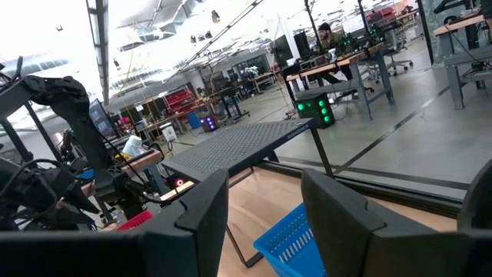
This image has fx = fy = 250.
> Are my fingertips within 500 mm of the blue basket at (x=286, y=245)?
1. Yes 2. No
1
